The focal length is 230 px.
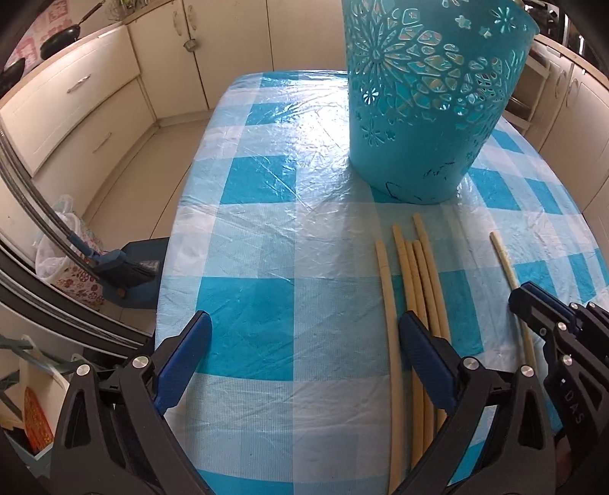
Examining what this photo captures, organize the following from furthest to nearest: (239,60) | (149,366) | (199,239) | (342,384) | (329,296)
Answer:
(239,60) → (199,239) → (329,296) → (342,384) → (149,366)

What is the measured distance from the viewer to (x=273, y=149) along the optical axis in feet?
0.630

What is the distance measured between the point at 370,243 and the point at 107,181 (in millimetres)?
1228

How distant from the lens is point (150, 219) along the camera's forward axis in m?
0.725

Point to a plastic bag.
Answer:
(52, 249)

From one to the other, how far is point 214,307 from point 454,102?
0.167m

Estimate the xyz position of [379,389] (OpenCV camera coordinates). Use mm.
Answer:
(37, 69, 95)

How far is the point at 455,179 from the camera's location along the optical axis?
13.4cm

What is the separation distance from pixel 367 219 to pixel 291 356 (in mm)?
97

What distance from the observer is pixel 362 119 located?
0.131m

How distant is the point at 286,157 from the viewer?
0.186 m

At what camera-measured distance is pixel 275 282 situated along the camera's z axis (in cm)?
12.8

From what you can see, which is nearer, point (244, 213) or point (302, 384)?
point (302, 384)

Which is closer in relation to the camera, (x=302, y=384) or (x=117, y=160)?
(x=302, y=384)

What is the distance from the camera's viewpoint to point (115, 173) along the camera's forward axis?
2.783ft

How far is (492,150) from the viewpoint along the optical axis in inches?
7.99

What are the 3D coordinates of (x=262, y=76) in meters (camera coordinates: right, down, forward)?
(-0.062, -0.264, 0.288)

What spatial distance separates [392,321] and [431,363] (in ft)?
0.129

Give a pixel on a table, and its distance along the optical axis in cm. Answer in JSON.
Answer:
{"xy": [267, 244], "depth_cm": 14.2}
